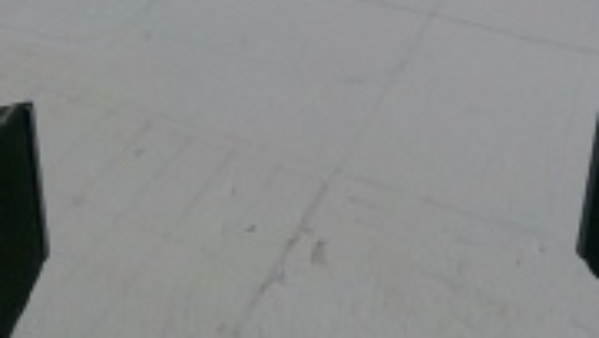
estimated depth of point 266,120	294 millimetres
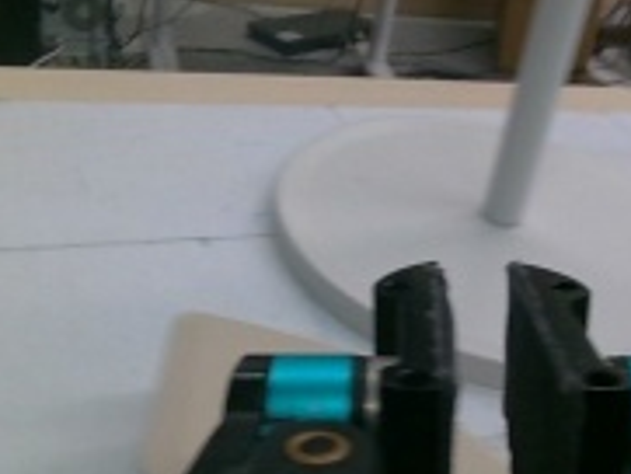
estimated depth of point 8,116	394 millimetres
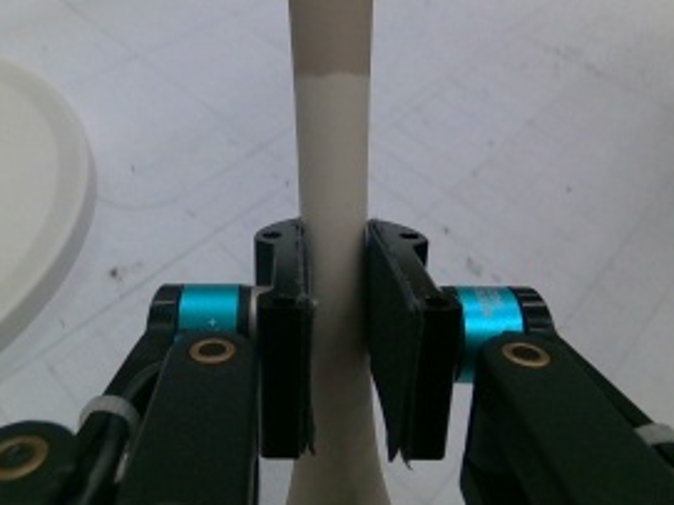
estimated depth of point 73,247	204 millimetres
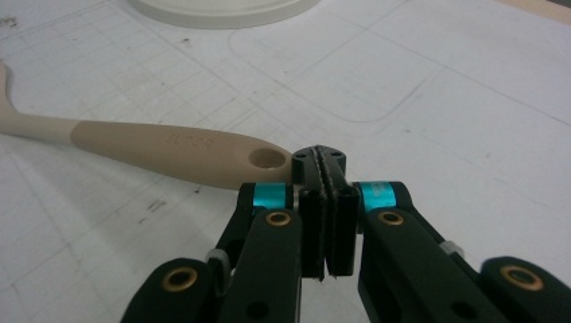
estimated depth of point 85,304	121 millimetres
